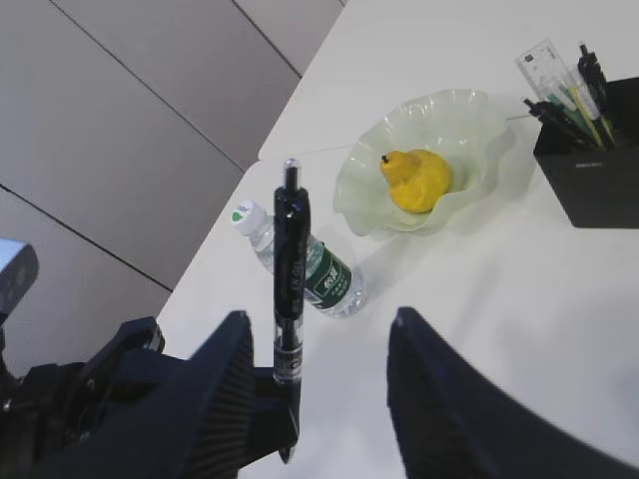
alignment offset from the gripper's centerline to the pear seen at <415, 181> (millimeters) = right 118, down 113
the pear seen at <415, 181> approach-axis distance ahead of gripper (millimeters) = 411
